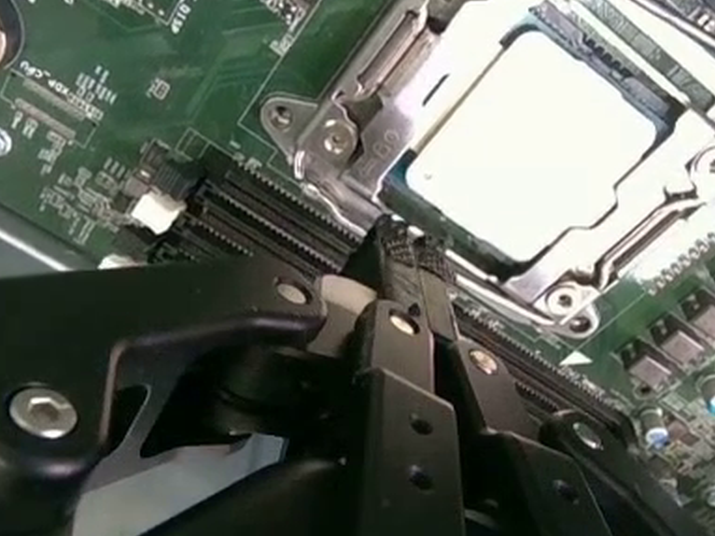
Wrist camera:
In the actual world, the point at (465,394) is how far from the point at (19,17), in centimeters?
12.5 centimeters
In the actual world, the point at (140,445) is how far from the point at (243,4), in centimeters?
9.9 centimeters
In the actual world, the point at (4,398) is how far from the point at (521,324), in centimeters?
15.0 centimeters
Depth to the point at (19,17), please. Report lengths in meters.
0.160 meters
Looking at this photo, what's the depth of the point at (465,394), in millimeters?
113 millimeters
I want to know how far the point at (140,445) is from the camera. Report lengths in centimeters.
9.5 centimeters
